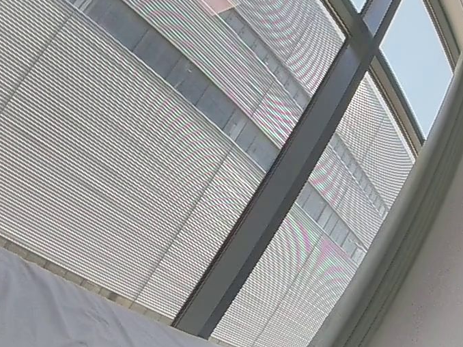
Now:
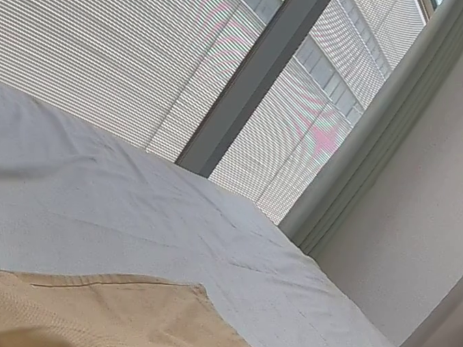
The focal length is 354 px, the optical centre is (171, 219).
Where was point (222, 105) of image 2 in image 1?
[222, 259]
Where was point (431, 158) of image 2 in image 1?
[438, 289]
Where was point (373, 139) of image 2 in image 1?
[378, 278]
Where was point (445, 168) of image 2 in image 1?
[454, 297]
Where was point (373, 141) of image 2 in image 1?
[377, 280]
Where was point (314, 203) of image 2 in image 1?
out of view
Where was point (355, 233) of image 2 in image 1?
out of view
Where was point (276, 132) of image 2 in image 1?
[278, 282]
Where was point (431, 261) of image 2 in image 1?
out of view
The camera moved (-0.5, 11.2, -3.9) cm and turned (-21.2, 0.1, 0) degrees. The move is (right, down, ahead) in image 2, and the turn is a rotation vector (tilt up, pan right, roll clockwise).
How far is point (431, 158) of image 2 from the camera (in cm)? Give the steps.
In image 1: (438, 289)
Lens distortion: too large to triangulate
Depth ≈ 179.1 cm
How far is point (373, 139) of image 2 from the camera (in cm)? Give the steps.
In image 1: (378, 278)
Lens distortion: too large to triangulate
Depth ≈ 178.4 cm
